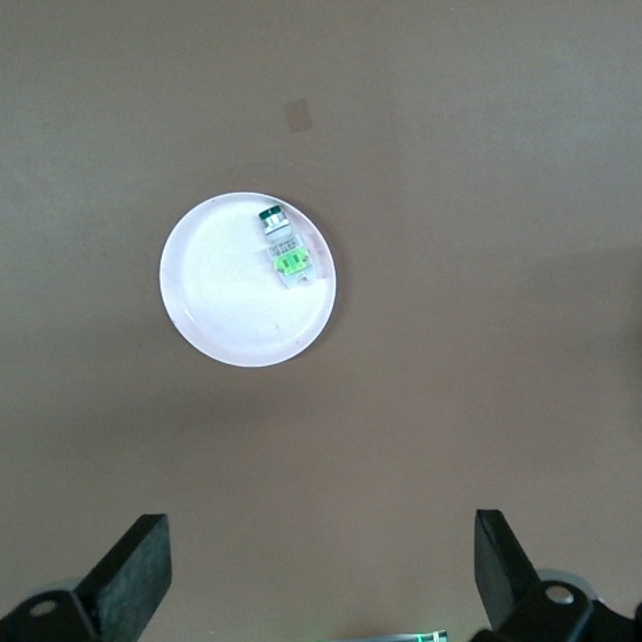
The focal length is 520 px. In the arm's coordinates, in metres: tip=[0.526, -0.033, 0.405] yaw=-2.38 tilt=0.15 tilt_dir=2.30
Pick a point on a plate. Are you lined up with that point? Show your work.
Plate: at (228, 301)
Going straight down, the gripper lands at: (350, 294)
Error right in the picture ≈ -0.133 m
Error up in the picture ≈ -0.005 m
Picture right, in the arm's axes = (cos(yaw), sin(yaw)) = (cos(-2.38), sin(-2.38)) = (-0.724, -0.690)
Picture up, in the arm's axes = (-sin(yaw), cos(yaw)) = (0.690, -0.724)
Move = error right * picture right + error up * picture up = -0.133 * (-0.724, -0.690) + (-0.005) * (0.690, -0.724) = (0.093, 0.095) m
Target = tip + move = (0.526, -0.033) + (0.093, 0.095) = (0.619, 0.062) m
Length of the move = sqrt(0.093^2 + 0.095^2) = 0.133 m
Lined up (within 0.02 m)? 0.133 >= 0.02, so no
